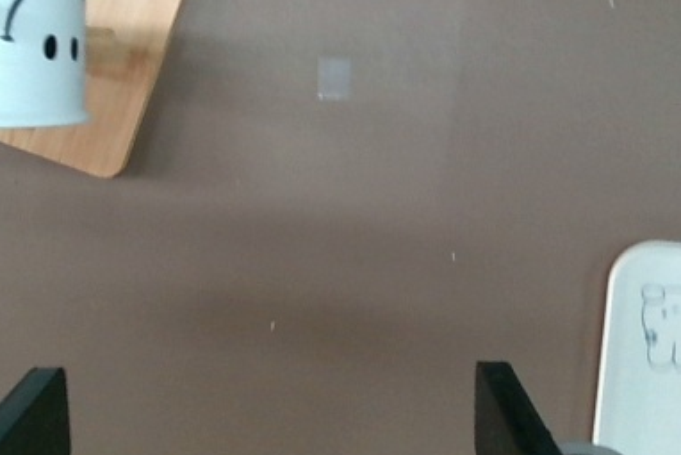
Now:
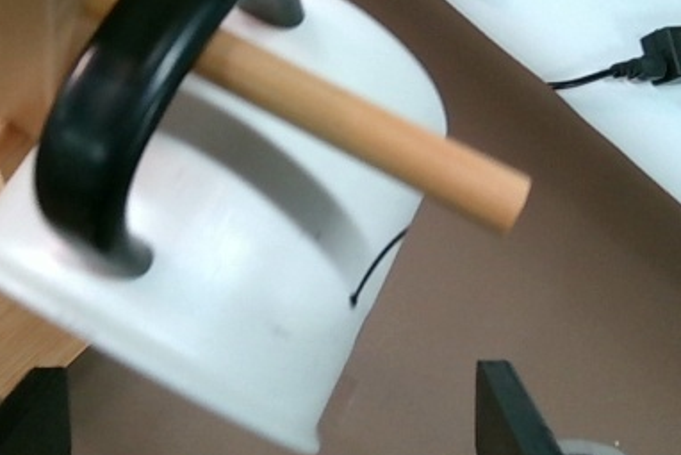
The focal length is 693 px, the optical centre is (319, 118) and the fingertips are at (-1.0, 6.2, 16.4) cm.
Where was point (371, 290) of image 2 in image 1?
[27, 25]
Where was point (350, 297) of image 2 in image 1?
[0, 37]
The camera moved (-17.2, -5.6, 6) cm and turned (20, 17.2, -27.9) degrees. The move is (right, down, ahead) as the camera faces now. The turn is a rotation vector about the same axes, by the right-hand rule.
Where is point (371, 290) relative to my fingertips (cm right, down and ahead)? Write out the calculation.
Match in image 1: (27, 25)
Lens distortion: small
Without the rotation = (27, 25) rotated by (-20, -17.2, 27.9) degrees = (-209, 63)
Parallax in x = -209 − 371 = -580 px
Pixels from centre = -209 − 319 = -528 px
Depth = (focal length × move right − pixels from centre × move ahead) ÷ parallax = (693 × (-17.2) − (-528) × 6) ÷ (-580) = (-11919.6 − (-3168)) ÷ (-580) = -8751.6 ÷ (-580) = 15.1 cm
Right of the camera = (x − centre x) × depth ÷ focal length = (371 − 319) × 15.1 ÷ 693 = 1.1 cm
Down from the camera = (y − centre y) × depth ÷ focal length = (290 − 118) × 15.1 ÷ 693 = 3.7 cm
Offset = (right, down, depth) − fingertips = (1.1, 3.7, 15.1) − (-1.0, 6.2, 16.4) = (2.1, -2.5, -1.3) cm
If I closed now, would that point be between the fingertips? no
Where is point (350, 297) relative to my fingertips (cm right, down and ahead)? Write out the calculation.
Match in image 1: (0, 37)
Lens distortion: small
Without the rotation = (0, 37) rotated by (-20, -17.2, 27.9) degrees = (-250, 57)
Parallax in x = -250 − 350 = -600 px
Pixels from centre = -250 − 319 = -569 px
Depth = (focal length × move right − pixels from centre × move ahead) ÷ parallax = (693 × (-17.2) − (-569) × 6) ÷ (-600) = (-11919.6 − (-3414)) ÷ (-600) = -8505.6 ÷ (-600) = 14.2 cm
Right of the camera = (x − centre x) × depth ÷ focal length = (350 − 319) × 14.2 ÷ 693 = 0.6 cm
Down from the camera = (y − centre y) × depth ÷ focal length = (297 − 118) × 14.2 ÷ 693 = 3.7 cm
Offset = (right, down, depth) − fingertips = (0.6, 3.7, 14.2) − (-1.0, 6.2, 16.4) = (1.6, -2.5, -2.2) cm
If I closed now, would that point be between the fingertips? no
